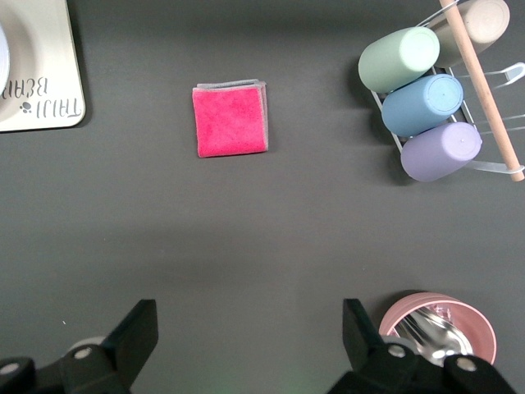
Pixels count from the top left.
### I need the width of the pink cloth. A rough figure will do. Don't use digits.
one hundred eighteen millimetres

